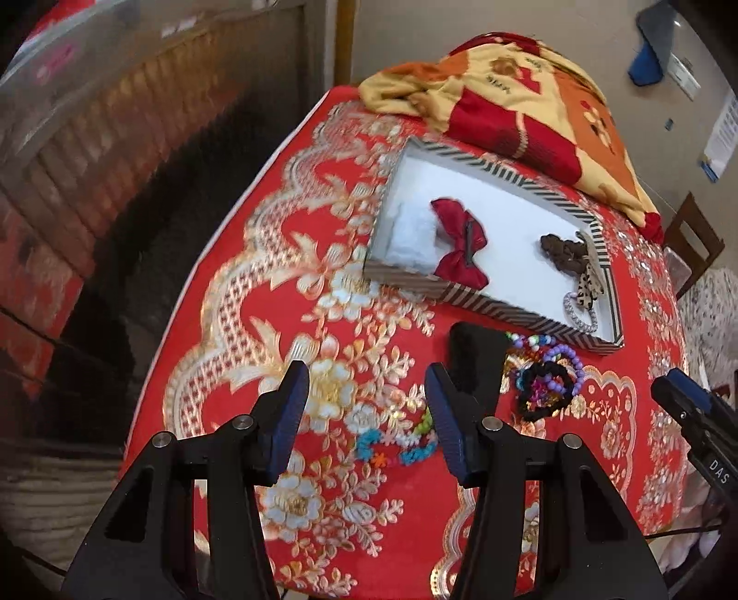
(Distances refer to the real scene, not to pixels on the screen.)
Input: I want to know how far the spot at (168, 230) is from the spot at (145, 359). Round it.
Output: 19 centimetres
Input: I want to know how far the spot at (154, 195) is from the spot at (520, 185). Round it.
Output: 51 centimetres
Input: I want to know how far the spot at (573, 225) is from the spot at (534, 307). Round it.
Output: 21 centimetres
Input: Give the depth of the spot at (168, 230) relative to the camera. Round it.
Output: 32 centimetres
